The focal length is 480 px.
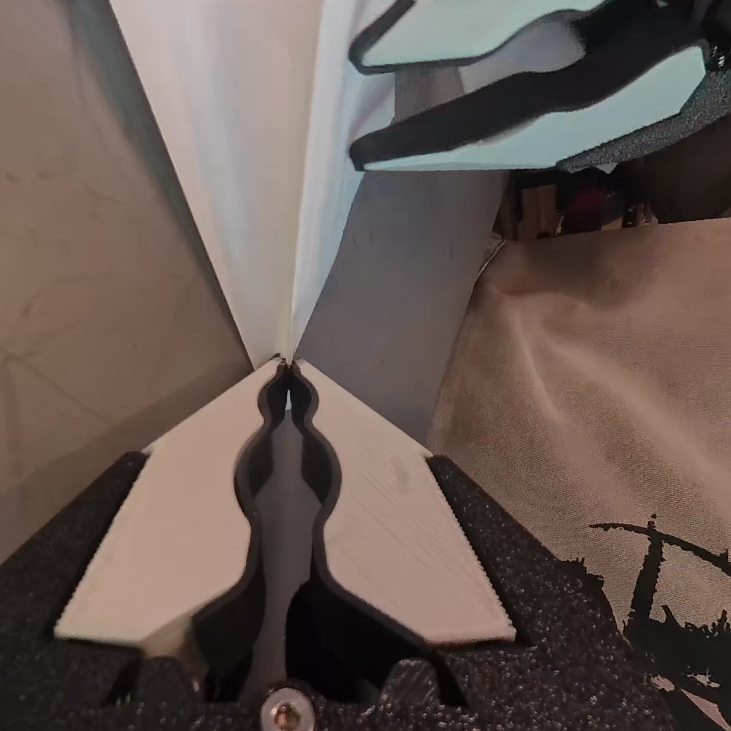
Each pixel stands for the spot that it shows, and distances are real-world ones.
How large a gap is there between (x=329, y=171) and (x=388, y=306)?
9.8cm

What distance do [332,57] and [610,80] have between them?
7.7 cm

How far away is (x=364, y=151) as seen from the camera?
13.8cm

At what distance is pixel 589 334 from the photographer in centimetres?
30.3

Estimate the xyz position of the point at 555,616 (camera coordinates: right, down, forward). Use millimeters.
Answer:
(26, 36, 68)

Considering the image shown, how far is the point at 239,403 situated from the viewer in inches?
4.25

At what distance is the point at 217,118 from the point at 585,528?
0.233m

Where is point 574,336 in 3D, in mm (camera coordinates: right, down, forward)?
(117, -14, 305)

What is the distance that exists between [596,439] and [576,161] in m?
0.146

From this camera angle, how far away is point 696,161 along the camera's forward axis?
1.233 ft

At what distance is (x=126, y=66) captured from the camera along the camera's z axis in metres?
0.103

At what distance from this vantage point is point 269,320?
0.138 m

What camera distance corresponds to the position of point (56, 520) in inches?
2.89

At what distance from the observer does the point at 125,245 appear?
10.3 cm

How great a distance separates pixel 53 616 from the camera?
0.187 ft

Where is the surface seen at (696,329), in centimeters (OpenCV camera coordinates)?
(17.0, -1.6, 28.6)
